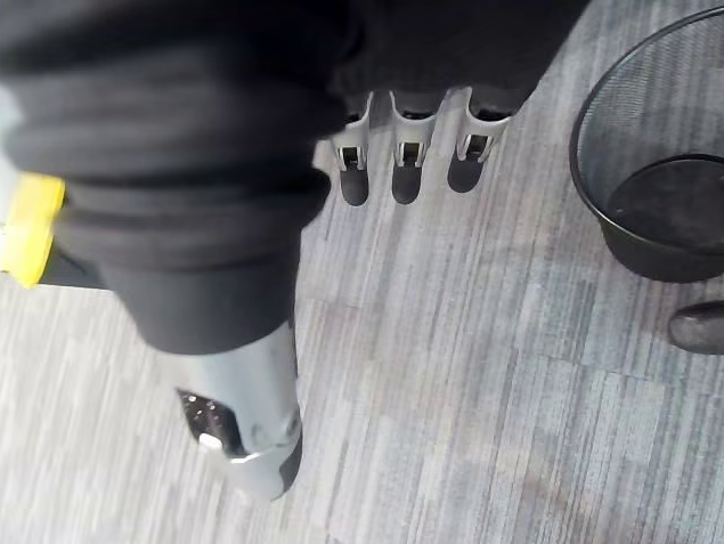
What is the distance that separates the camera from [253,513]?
774mm

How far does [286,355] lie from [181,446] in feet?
3.736

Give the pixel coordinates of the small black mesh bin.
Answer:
(665,169)

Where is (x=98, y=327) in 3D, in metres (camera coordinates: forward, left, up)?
(1.116, 0.880, -0.187)

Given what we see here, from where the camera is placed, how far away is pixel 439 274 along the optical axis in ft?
2.153

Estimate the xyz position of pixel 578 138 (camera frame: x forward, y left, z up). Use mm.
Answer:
(368, -225, 138)

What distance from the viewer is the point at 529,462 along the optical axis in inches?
20.51

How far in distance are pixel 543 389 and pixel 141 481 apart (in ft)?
3.731

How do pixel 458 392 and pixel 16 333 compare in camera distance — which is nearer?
pixel 458 392

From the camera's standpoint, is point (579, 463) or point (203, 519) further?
point (203, 519)

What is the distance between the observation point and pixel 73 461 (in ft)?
3.895

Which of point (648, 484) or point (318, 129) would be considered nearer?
point (318, 129)

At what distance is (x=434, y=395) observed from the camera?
2.014 ft

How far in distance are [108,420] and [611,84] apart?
1.521 metres

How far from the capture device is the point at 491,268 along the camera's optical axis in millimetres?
608

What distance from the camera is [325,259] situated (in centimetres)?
83.4

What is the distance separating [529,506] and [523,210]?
0.468 metres

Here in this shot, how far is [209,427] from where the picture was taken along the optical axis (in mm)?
59
